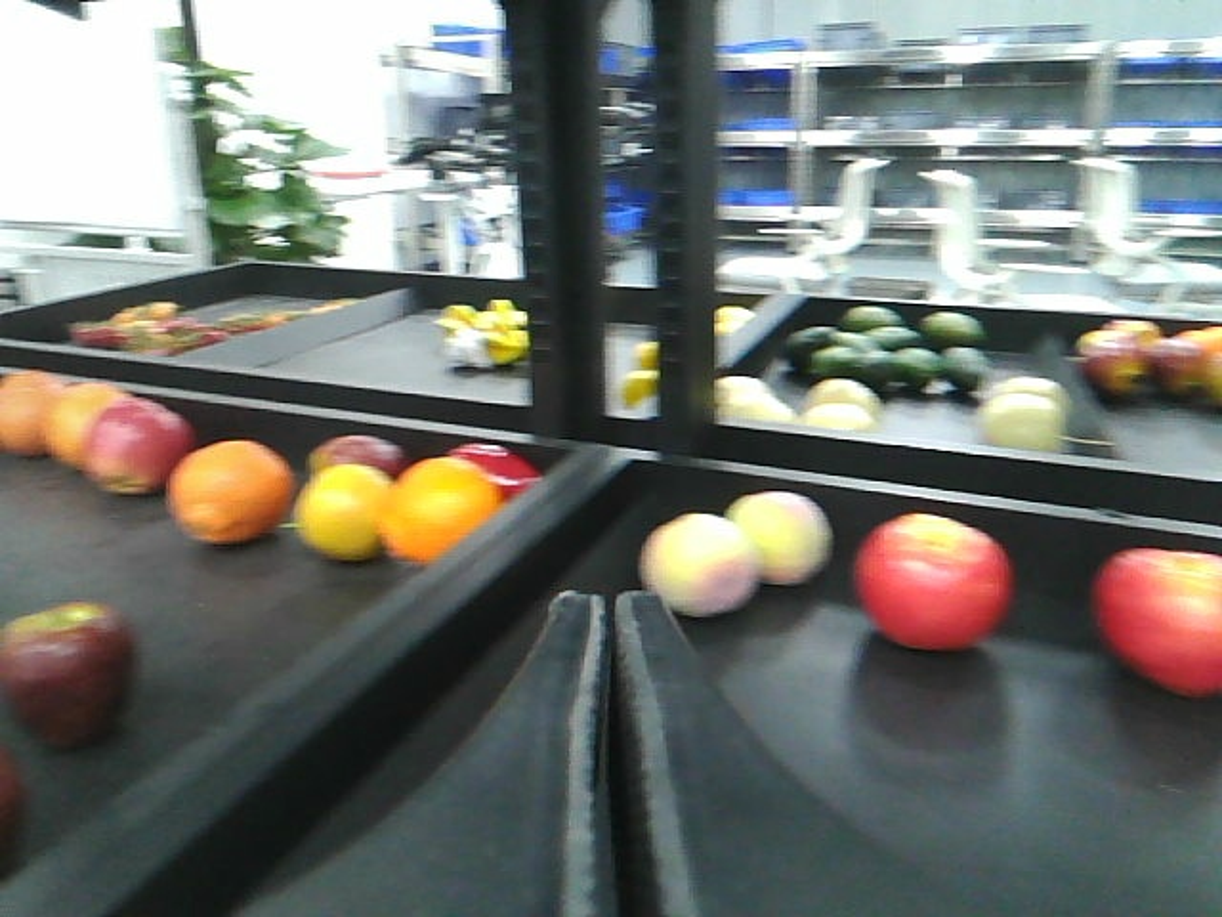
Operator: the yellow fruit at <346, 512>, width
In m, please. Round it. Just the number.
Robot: 0.07
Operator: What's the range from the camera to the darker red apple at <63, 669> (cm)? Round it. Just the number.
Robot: 54
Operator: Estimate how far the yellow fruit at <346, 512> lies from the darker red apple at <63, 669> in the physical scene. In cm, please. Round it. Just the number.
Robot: 26
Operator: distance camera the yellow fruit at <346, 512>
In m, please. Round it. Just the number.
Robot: 0.78
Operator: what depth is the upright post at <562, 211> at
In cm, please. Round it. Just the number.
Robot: 86
